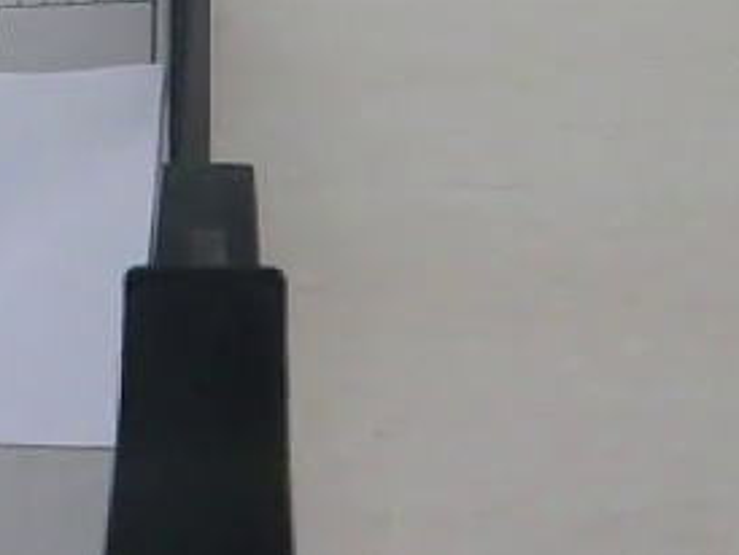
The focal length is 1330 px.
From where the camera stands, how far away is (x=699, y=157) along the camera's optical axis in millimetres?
367

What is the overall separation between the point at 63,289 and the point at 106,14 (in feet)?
0.309

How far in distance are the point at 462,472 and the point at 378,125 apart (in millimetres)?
115

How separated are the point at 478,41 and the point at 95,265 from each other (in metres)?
0.160

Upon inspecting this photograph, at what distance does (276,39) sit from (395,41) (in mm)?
34

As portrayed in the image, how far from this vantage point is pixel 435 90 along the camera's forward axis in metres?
0.381

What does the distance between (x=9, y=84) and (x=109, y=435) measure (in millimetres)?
110

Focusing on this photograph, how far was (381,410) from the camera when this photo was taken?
30.6 centimetres

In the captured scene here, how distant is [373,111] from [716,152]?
0.295ft

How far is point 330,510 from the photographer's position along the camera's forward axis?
0.287 metres

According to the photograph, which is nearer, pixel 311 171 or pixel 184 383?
pixel 184 383

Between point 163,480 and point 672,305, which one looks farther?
point 672,305

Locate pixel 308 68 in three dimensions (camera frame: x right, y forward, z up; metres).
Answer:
(-0.018, 0.386, 0.060)

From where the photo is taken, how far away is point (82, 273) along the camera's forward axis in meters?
0.279

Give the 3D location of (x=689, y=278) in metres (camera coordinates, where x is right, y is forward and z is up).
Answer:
(0.076, 0.338, -0.001)

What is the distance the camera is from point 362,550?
0.922ft

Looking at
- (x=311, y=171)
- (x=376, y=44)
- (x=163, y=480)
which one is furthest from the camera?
(x=376, y=44)

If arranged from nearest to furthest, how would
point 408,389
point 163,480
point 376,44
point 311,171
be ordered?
1. point 163,480
2. point 408,389
3. point 311,171
4. point 376,44

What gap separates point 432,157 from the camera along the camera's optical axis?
363 mm

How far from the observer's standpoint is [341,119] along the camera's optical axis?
1.220 feet

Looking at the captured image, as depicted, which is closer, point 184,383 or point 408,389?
point 184,383

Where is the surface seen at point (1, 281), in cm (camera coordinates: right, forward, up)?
(-7.8, 27.6, -0.1)

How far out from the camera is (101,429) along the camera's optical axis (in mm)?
251
